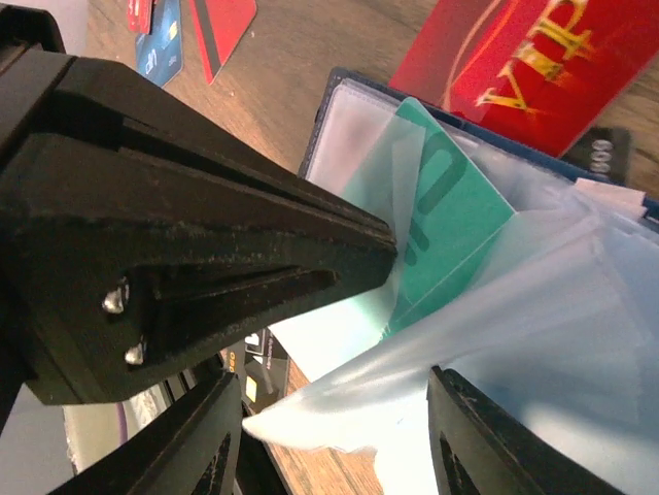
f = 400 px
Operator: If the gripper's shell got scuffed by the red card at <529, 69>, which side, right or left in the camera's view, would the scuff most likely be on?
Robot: right
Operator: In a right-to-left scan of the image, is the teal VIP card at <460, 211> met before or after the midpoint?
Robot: before
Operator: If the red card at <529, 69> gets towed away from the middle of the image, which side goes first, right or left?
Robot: right
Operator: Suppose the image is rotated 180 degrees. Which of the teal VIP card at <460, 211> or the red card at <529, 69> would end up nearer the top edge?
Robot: the teal VIP card
